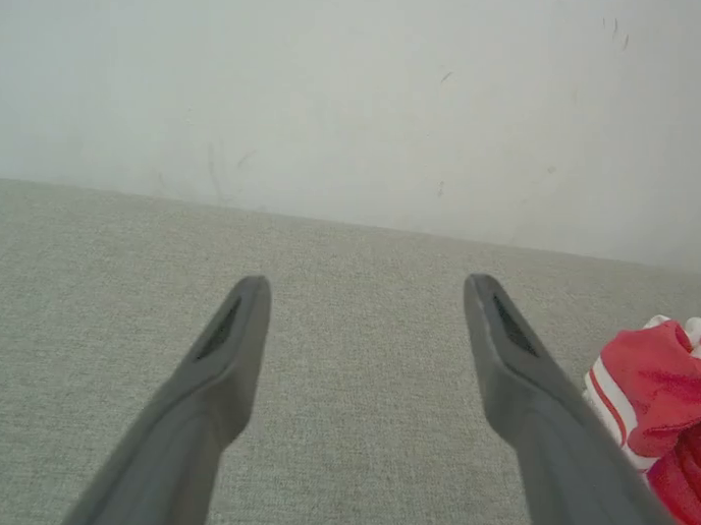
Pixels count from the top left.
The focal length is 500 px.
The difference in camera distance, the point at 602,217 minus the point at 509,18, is 14 cm.
